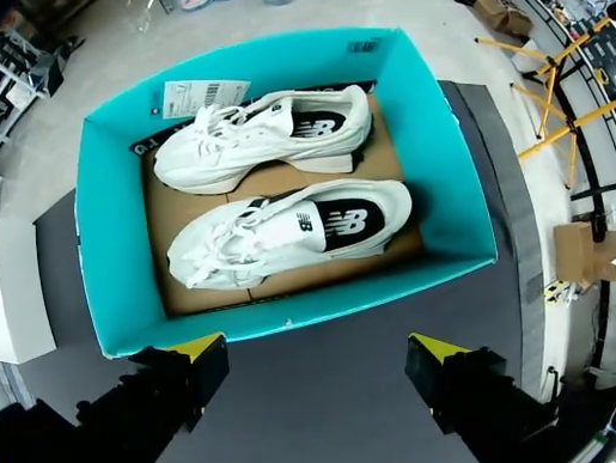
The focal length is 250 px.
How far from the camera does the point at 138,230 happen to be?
30.0 cm

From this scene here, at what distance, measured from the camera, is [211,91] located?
0.870ft

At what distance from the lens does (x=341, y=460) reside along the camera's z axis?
0.998ft

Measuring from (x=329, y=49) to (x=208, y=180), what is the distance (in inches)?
8.60

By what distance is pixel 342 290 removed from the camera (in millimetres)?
264

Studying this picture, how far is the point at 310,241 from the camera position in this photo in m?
0.24

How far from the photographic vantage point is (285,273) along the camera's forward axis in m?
0.33

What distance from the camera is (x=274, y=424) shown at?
31.1 centimetres

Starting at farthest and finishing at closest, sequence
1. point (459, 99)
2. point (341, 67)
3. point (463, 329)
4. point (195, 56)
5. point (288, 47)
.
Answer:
1. point (459, 99)
2. point (463, 329)
3. point (341, 67)
4. point (288, 47)
5. point (195, 56)

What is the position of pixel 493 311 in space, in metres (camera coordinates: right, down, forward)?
(0.321, 0.135, 0.333)

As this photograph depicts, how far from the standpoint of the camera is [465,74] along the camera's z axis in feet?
4.07

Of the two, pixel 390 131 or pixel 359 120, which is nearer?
pixel 359 120

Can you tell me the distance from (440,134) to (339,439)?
0.47m

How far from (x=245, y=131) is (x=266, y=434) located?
1.444 ft

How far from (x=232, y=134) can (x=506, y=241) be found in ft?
1.50

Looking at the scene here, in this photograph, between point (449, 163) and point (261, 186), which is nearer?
point (449, 163)

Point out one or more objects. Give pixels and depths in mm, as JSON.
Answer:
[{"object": "paper tag", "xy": [202, 98], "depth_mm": 272}, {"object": "shoebox", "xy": [110, 253], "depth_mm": 229}]

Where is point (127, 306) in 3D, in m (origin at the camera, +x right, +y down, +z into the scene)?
(-0.216, 0.085, 0.233)
